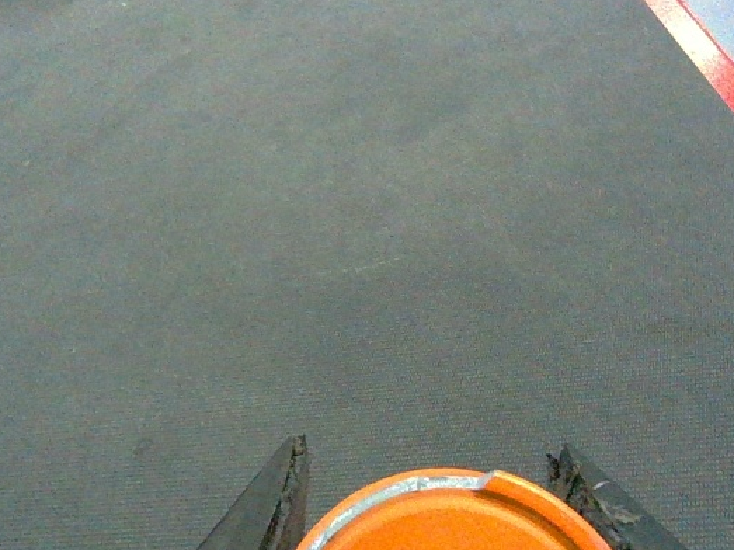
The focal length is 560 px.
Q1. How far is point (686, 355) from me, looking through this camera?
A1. around 11.0 inches

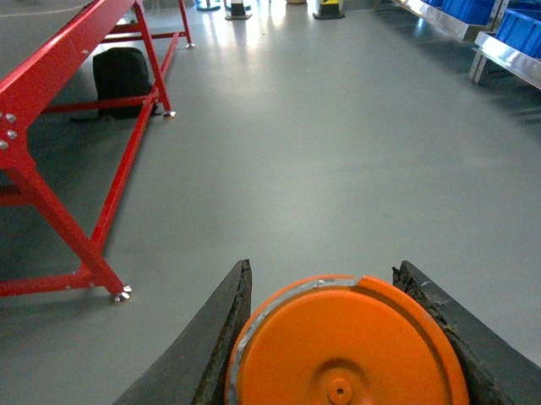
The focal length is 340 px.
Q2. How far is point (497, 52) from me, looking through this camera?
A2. around 79.0 inches

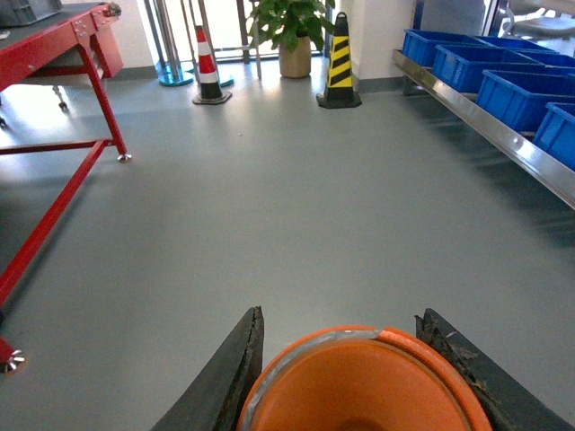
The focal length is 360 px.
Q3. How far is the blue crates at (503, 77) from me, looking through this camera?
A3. around 70.8 inches

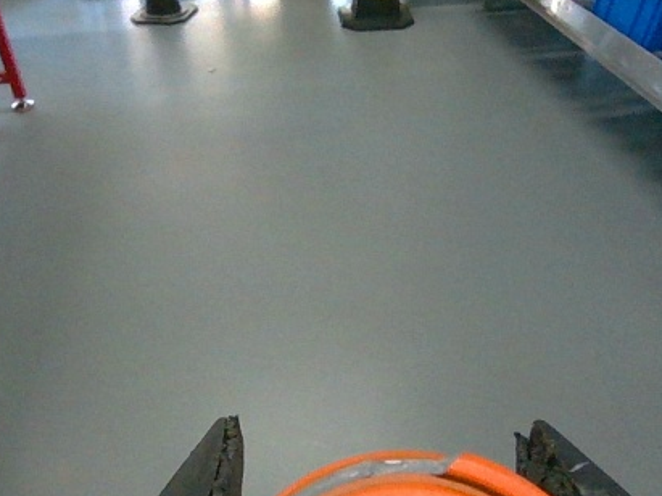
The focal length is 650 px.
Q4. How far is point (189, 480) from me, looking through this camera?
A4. around 3.1 inches

